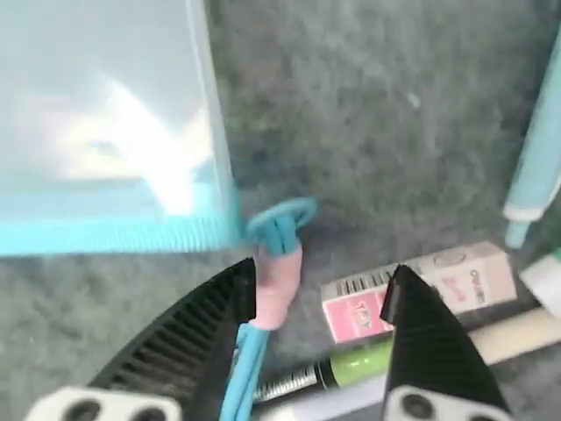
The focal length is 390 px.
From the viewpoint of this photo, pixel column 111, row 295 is 145 millimetres away.
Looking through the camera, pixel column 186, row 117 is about 117 millimetres away.
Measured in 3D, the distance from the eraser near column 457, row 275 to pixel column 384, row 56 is 71 millimetres.
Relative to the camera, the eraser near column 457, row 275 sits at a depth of 126 millimetres.
